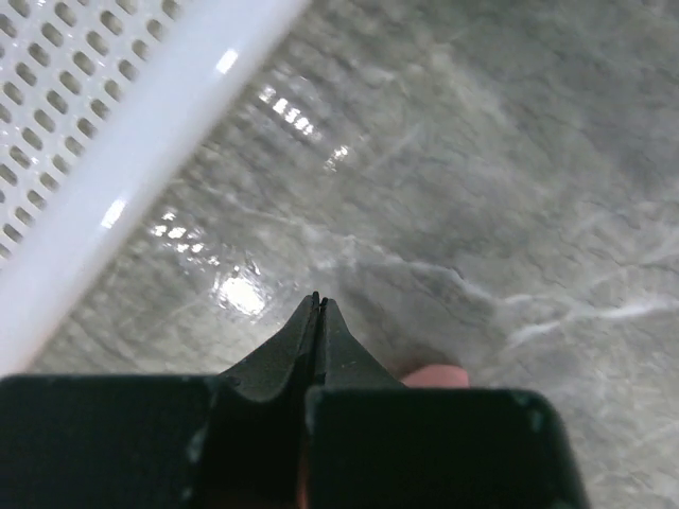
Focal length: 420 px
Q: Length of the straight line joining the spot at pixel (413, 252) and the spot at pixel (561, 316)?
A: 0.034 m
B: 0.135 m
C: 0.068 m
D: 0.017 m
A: C
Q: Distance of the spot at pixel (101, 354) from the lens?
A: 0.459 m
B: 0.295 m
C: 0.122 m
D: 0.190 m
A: D
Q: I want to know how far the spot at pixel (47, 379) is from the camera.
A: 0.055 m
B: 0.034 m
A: B
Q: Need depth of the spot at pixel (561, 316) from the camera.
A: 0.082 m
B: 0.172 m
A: B
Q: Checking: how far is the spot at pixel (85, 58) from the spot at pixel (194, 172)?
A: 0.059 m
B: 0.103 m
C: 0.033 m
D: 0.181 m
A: A
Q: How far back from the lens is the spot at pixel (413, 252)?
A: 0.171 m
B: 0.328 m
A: A
